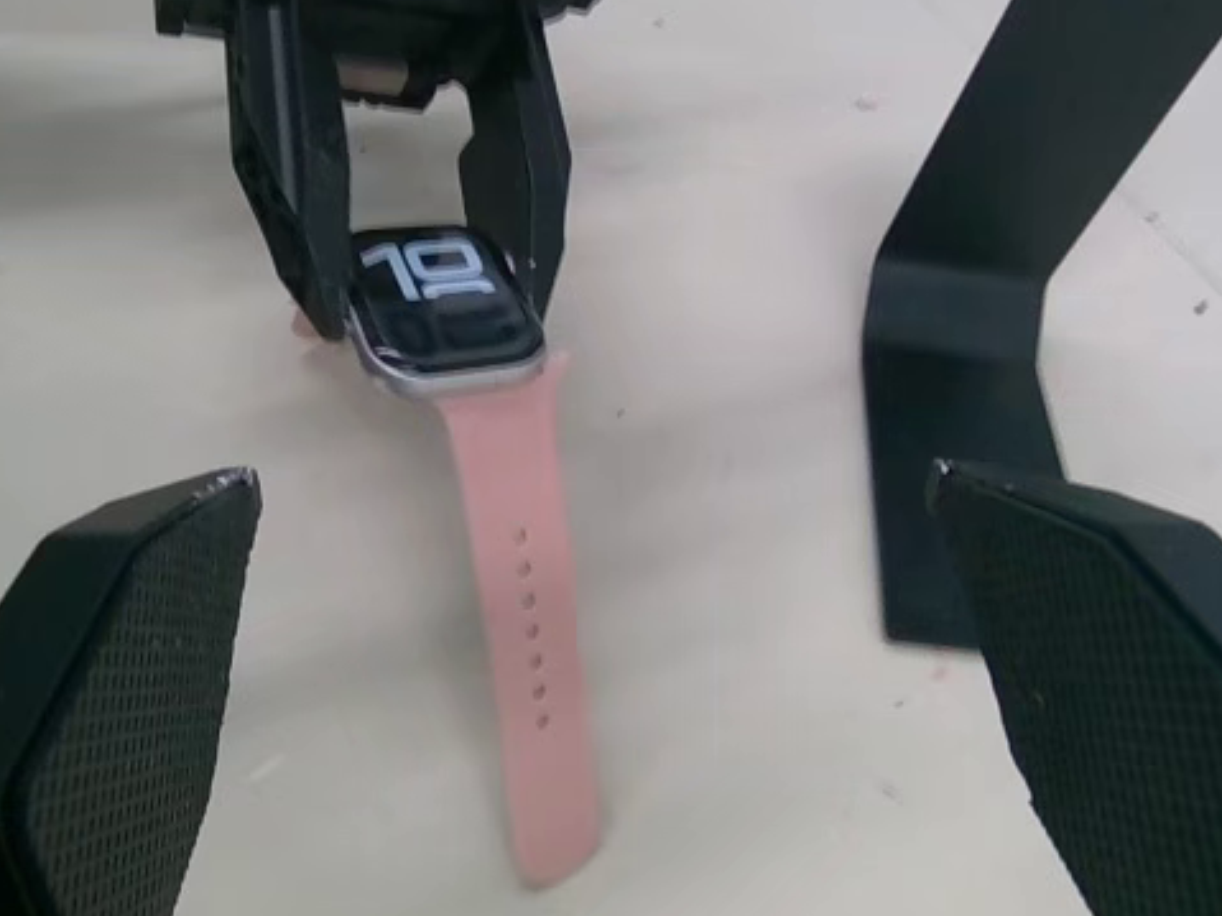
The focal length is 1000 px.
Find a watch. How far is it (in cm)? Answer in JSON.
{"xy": [440, 320], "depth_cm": 18.5}
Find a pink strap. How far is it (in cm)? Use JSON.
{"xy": [503, 429], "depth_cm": 19.5}
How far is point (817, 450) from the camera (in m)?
0.285
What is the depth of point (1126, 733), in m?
0.072
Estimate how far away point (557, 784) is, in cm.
21.5
